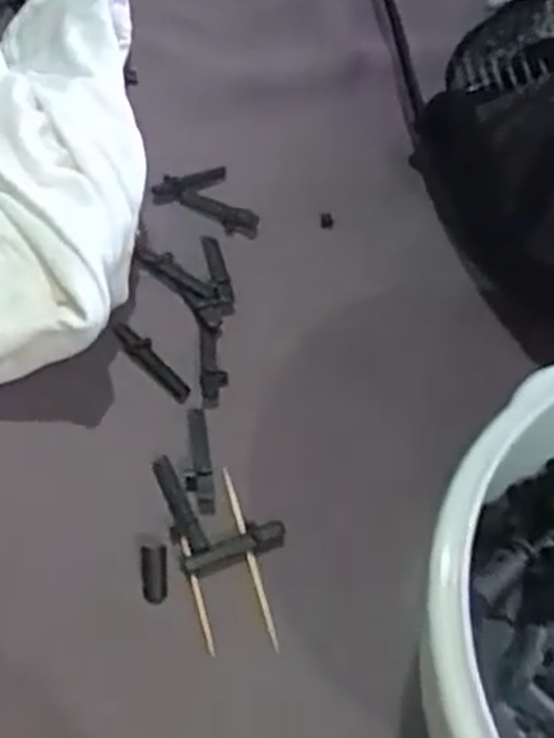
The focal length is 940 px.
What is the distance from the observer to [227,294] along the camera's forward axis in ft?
1.187

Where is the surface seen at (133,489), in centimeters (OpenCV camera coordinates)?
(-5.0, 4.1, 32.7)

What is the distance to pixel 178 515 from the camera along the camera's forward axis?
12.79 inches

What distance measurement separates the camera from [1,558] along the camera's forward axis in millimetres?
312

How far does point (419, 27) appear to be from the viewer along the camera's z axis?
45.9 cm

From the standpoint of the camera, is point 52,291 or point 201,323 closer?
point 52,291

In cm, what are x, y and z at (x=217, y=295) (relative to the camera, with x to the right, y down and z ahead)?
(-2.3, -2.9, 36.2)

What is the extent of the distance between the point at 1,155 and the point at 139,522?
0.455 ft

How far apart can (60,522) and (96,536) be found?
0.043ft

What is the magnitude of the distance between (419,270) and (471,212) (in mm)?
52

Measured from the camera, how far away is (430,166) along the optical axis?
40.1cm

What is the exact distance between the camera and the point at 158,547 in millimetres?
316

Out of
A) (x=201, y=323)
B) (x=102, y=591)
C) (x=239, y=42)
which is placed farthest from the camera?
(x=239, y=42)

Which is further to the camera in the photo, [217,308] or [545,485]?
[217,308]

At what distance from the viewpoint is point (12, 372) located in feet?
1.070

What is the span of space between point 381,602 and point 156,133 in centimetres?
21.8

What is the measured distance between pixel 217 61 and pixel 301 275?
0.131m

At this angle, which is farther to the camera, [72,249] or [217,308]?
[217,308]

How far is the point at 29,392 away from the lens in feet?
1.113

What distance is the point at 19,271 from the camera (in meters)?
0.317

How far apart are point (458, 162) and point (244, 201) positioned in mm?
91

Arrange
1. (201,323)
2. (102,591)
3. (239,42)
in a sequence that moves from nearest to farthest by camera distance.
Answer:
(102,591), (201,323), (239,42)

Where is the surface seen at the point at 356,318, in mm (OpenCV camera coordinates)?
(30, -20, 368)
